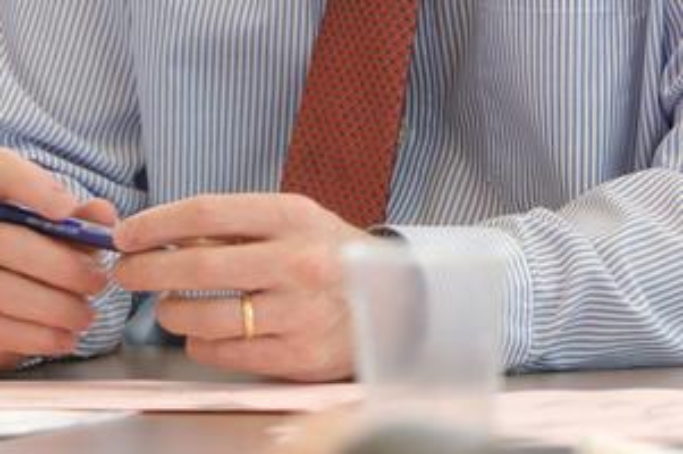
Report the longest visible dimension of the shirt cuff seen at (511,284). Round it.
I make the shirt cuff seen at (511,284) about 12 cm.
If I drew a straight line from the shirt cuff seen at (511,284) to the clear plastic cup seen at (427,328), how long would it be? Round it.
Roughly 84 cm in a straight line.
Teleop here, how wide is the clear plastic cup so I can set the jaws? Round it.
Around 8 cm, I'd say.
